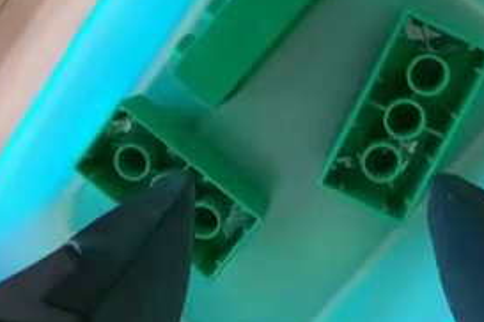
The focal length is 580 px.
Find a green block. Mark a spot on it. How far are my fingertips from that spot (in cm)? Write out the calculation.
Where the fingertips would meet: at (323, 203), depth ~ 11.0 cm
Green block: at (426, 80), depth ~ 19.0 cm
Ahead = object depth - fingertip depth = 19.0 - 11.0 = 8.0 cm
Right of the fingertips ~ 4.2 cm
Down from the fingertips ~ -2.6 cm
Distance = sqrt(ahead**2 + right**2 + down**2) = sqrt(8.0**2 + 4.2**2 + (-2.6)**2) = 9.4 cm
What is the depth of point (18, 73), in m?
0.231
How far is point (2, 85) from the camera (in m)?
0.233
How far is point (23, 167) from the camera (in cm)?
18.5
